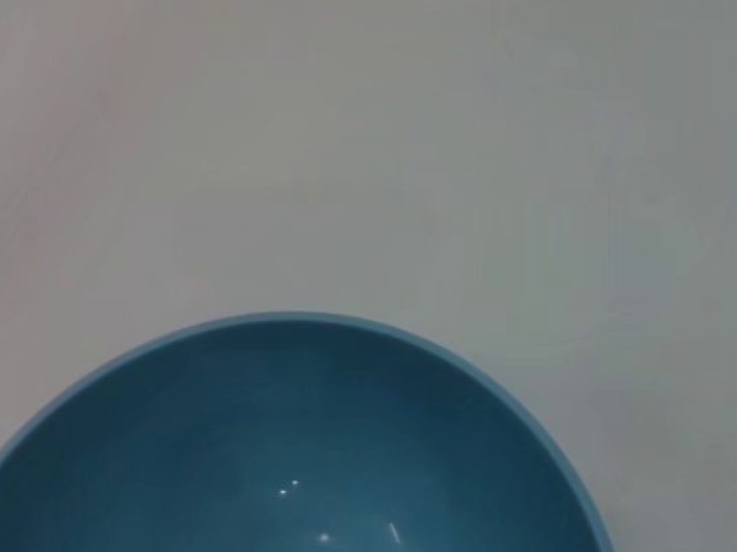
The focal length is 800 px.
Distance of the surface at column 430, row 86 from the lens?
385 mm from the camera.
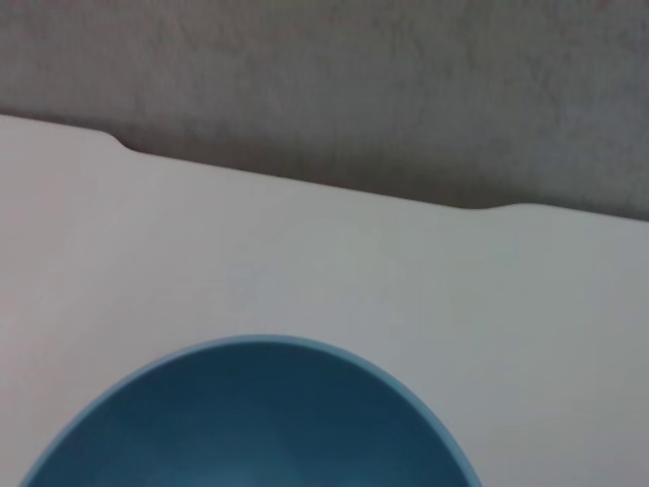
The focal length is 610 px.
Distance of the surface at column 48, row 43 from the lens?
595 mm from the camera.
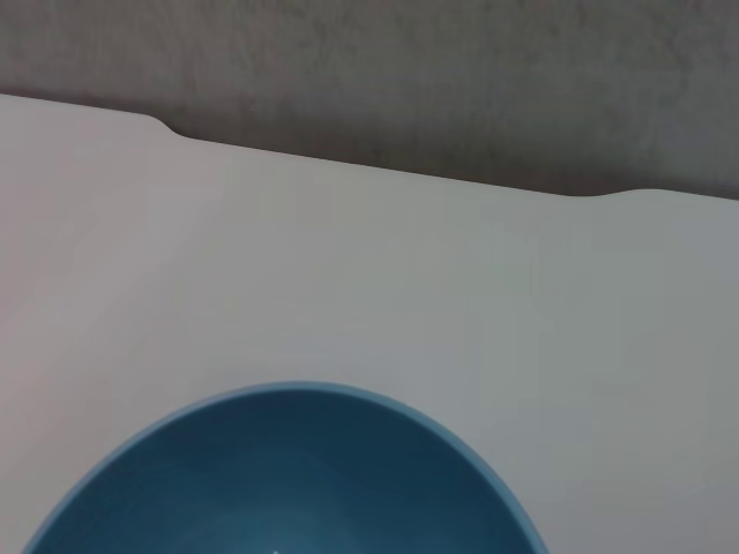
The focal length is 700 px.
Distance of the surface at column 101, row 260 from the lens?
471 mm from the camera.
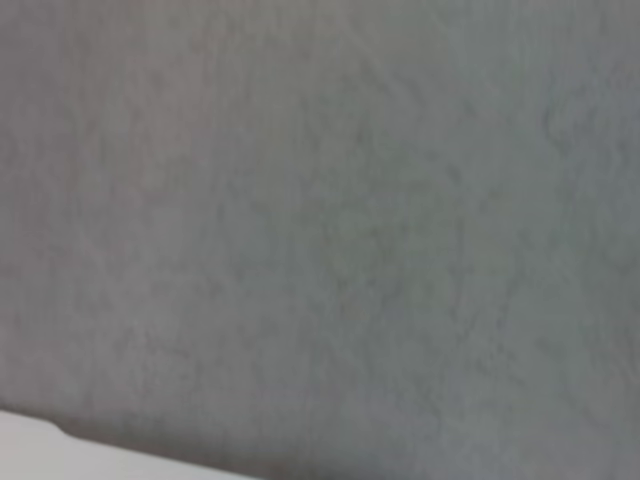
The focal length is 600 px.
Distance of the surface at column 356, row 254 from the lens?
601 mm from the camera.
